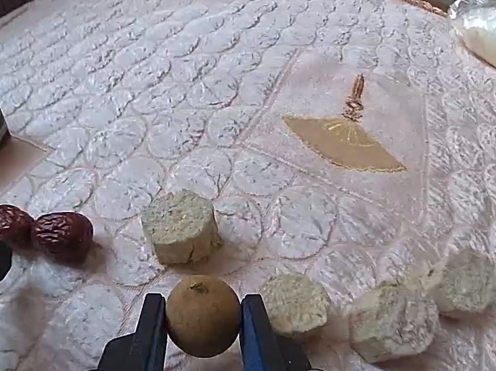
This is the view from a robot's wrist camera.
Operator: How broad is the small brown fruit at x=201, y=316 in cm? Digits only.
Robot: 2.2
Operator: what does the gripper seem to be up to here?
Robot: it seems to be picking up or moving a small round brown item over a quilted cover.
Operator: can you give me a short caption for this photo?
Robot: a dark gripper holds a round brown item above a pale quilt dotted with chunky pieces and wrinkled red fruits.
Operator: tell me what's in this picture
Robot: a gripper is holding a round brown item over a pale pink quilted cover with a gold fan design, with some pale greenish chunks and dark red wrinkled fruits lying around.
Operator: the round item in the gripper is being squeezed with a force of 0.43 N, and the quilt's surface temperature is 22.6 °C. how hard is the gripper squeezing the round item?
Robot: it's squeezing with a force of 0.43 N.
